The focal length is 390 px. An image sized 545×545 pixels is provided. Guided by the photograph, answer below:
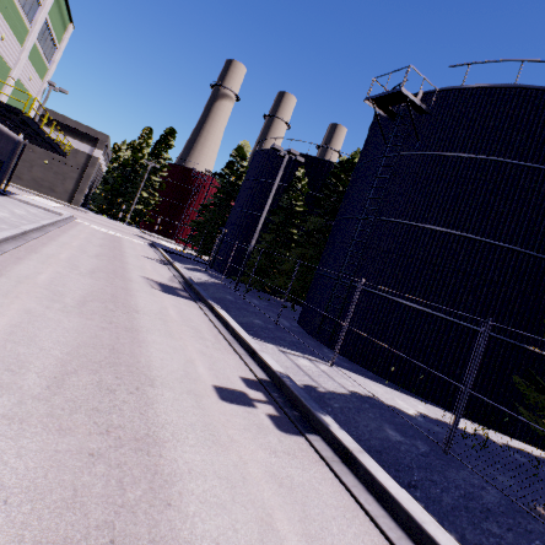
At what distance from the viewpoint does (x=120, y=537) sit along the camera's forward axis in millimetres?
3827

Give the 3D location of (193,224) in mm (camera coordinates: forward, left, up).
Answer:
(46853, 8991, 5871)

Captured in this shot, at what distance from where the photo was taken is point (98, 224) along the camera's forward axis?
4297 cm

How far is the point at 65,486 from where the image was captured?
166 inches

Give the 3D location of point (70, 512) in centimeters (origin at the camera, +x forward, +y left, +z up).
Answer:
(392, 177, -212)

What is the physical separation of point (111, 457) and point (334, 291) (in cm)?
1341

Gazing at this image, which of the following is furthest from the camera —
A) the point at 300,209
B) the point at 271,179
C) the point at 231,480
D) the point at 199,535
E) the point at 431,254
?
the point at 271,179

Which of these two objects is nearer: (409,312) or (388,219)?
(409,312)

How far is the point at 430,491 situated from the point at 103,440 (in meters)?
5.49

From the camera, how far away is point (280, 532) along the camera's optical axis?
4571mm

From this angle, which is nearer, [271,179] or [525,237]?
[525,237]

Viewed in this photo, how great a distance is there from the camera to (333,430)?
726cm

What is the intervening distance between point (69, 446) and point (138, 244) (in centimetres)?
3201

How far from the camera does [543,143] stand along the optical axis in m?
12.9

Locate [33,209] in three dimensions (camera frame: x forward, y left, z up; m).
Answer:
(33.16, 18.75, 5.22)

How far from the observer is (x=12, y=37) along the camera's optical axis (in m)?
23.5

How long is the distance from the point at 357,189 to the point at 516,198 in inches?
304

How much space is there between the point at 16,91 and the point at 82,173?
30.0 metres

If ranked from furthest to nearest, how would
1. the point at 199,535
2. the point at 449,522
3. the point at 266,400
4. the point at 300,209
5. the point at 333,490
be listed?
the point at 300,209, the point at 266,400, the point at 449,522, the point at 333,490, the point at 199,535

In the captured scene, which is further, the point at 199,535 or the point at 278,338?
the point at 278,338

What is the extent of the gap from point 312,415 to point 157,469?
3.69 metres

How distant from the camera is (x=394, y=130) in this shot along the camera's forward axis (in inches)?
675

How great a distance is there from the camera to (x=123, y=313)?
1125 cm
